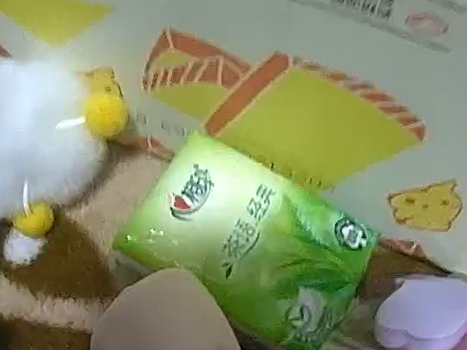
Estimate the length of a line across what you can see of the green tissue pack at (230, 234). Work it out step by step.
Real size: about 7.2 cm
Opposite edges: (154, 186), (350, 309)
Size in the image = sqrt((350 - 154)^2 + (309 - 186)^2) = 231 px
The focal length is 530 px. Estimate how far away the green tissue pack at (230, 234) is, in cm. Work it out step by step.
Depth = focal length * real size / size in the image = 530 * 7.2 / 231 = 16.5 cm
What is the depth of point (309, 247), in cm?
16.0
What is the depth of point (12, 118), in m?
0.173
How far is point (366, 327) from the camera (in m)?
0.149
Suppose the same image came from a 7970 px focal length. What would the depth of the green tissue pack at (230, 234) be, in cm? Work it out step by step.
Depth = focal length * real size / size in the image = 7970 * 7.2 / 231 = 248.4 cm
